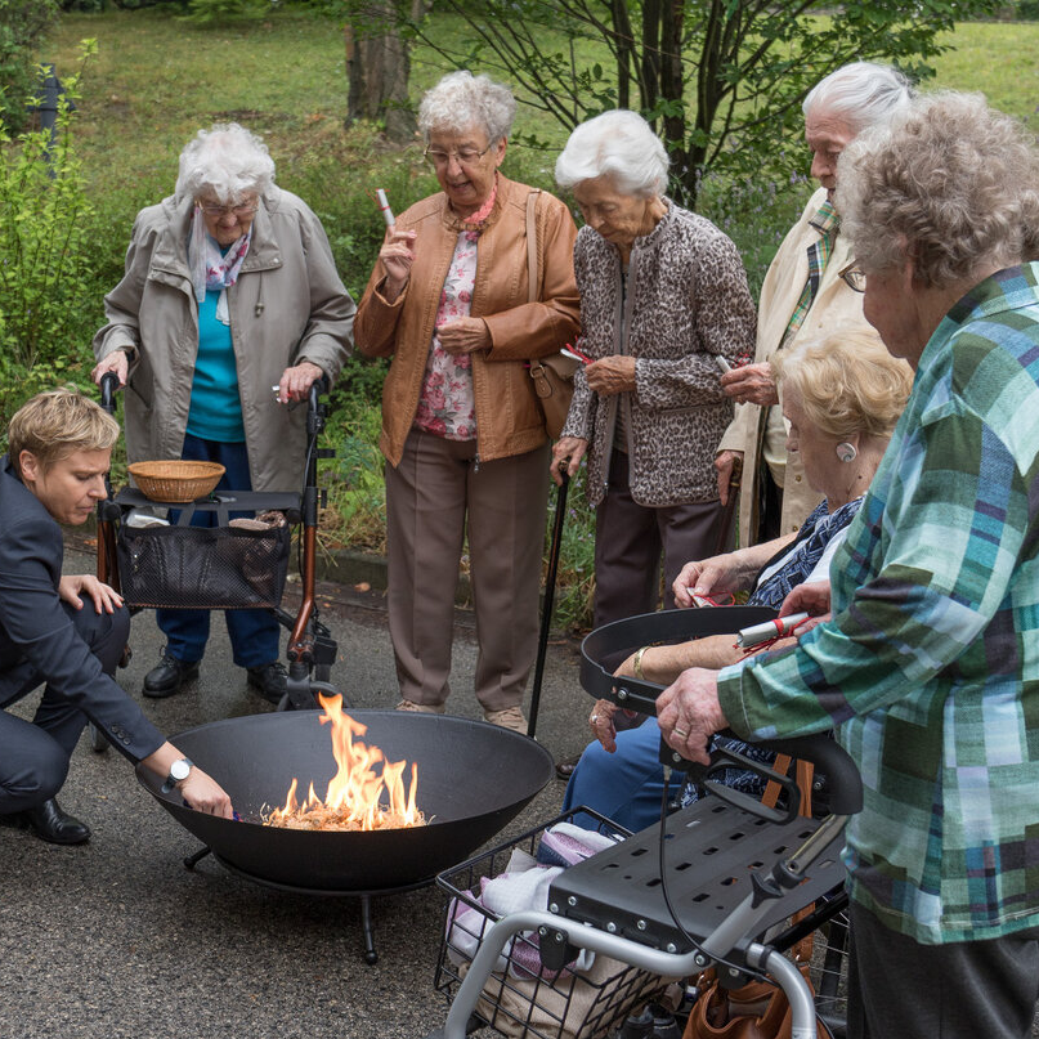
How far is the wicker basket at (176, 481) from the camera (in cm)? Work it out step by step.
Endpoints: (128, 471), (224, 471)
Actual size ≈ 28.7 cm
Size in the image = 224 - 128 = 96 px
Focal length ≈ 1450 px
Distance = focal length * actual size / size in the image = 1450 * 28.7 / 96 = 433.5 cm
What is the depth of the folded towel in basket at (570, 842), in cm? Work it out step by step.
Endpoints: (543, 833), (615, 845)
Actual size ≈ 13.6 cm
Size in the image = sqrt((615 - 543)^2 + (845 - 833)^2) = 73 px
Distance = focal length * actual size / size in the image = 1450 * 13.6 / 73 = 270.1 cm
